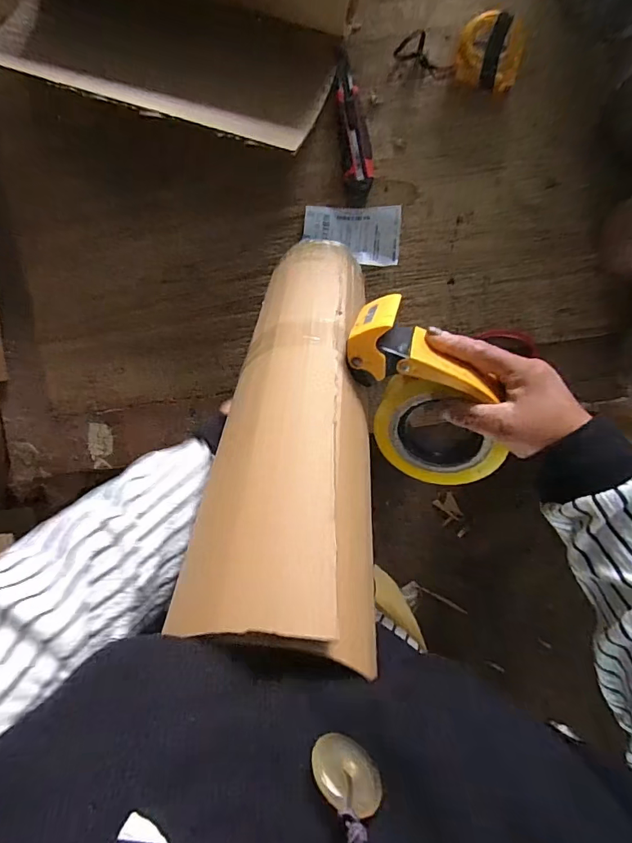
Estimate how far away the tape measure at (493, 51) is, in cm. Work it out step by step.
Edge pixels: (493, 9), (493, 93)
Physical span across the line of sight ≈ 10.1 cm
Span in the image = 93 - 9 = 84 px
Focal length ≈ 440 px
Distance = focal length · physical span / span in the image = 440 · 10.1 / 84 = 52.9 cm
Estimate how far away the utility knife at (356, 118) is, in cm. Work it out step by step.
Edge pixels: (343, 47), (358, 207)
Physical span across the line of sight ≈ 20.8 cm
Span in the image = √((358 - 343)² + (207 - 47)²) = 161 px
Distance = focal length · physical span / span in the image = 440 · 20.8 / 161 = 56.8 cm
